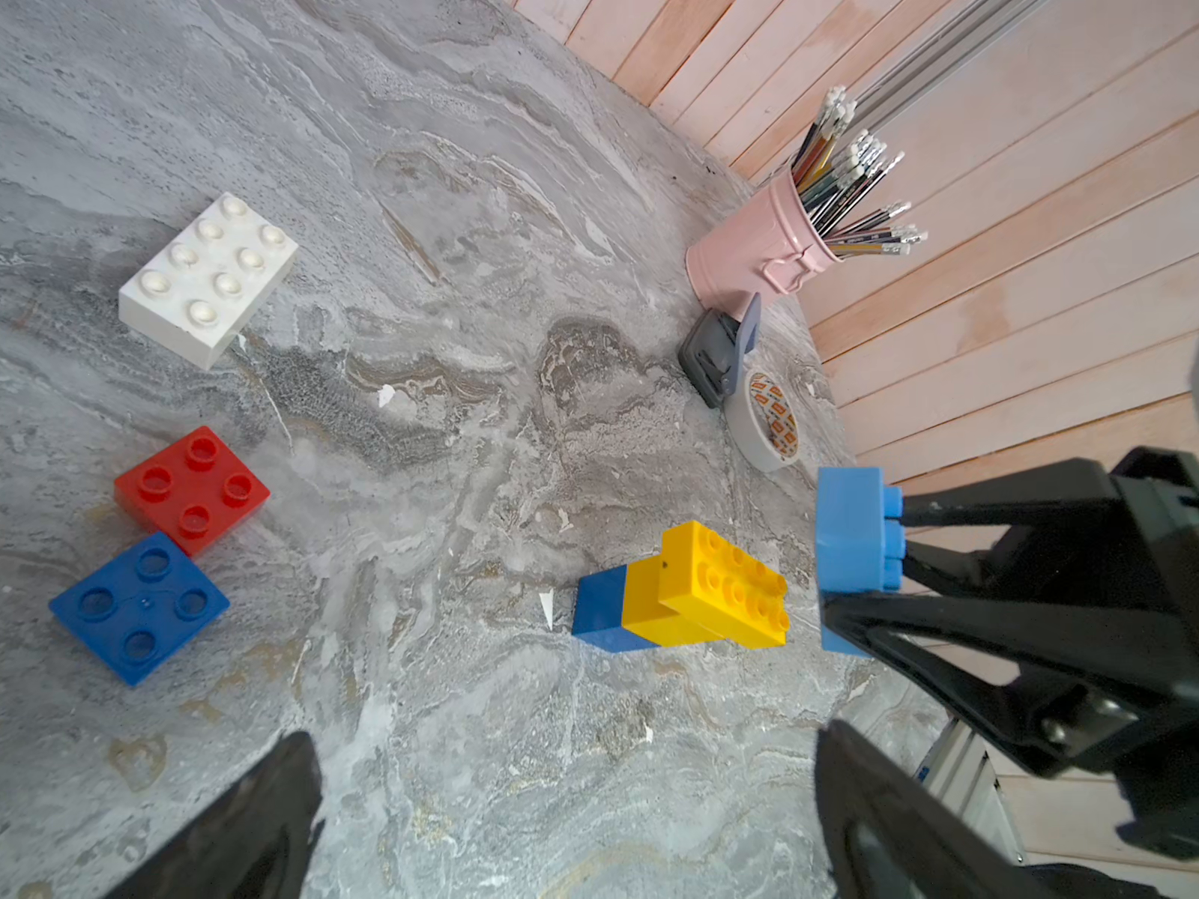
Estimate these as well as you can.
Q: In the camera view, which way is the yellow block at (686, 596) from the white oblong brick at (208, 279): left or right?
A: right
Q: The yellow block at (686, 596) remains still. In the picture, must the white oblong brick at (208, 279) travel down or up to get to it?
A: down
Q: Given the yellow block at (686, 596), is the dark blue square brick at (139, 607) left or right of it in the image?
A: left
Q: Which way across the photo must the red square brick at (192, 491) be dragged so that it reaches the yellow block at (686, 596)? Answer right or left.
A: right
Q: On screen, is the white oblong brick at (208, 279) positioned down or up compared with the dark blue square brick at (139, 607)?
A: up
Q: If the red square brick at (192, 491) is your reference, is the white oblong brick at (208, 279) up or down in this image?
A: up
